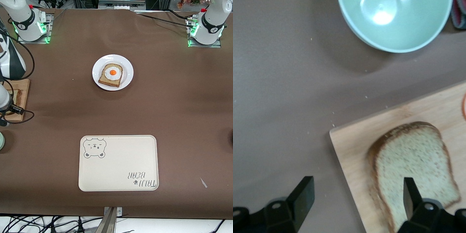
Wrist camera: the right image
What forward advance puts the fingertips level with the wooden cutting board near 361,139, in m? 0.08
